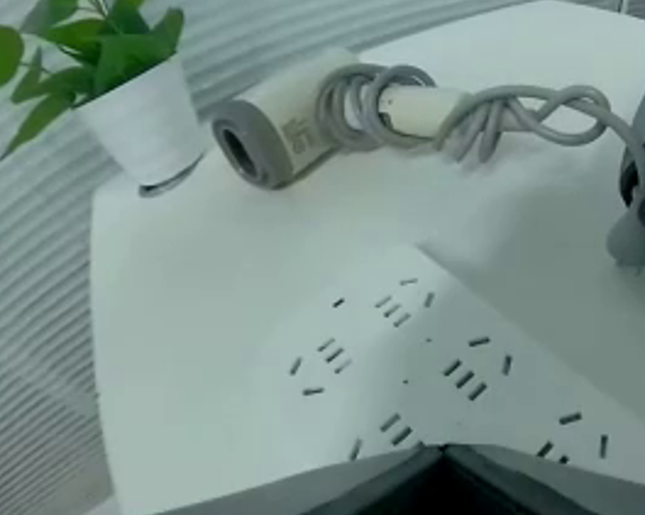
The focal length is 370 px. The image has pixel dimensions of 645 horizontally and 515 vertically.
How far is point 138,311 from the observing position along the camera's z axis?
26.0 cm

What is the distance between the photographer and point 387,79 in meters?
0.25

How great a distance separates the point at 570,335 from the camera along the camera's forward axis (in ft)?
0.46

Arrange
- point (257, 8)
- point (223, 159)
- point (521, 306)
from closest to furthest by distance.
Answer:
point (521, 306)
point (223, 159)
point (257, 8)

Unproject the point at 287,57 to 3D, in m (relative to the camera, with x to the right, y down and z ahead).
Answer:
(-0.061, -0.277, 0.496)

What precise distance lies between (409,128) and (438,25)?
417 millimetres

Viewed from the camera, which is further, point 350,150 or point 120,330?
point 350,150

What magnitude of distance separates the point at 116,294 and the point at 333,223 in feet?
0.57

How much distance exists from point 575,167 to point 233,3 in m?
0.45

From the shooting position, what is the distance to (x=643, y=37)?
13.79 inches

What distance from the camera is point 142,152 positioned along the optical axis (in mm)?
337

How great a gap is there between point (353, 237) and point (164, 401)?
0.478 feet

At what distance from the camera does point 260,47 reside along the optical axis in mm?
476

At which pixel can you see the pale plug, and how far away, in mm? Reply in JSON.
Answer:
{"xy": [638, 240], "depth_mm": 123}

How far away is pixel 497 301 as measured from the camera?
168mm

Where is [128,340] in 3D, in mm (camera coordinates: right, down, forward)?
(-131, 53, 245)

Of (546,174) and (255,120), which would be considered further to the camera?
(255,120)

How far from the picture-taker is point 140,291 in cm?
27.3
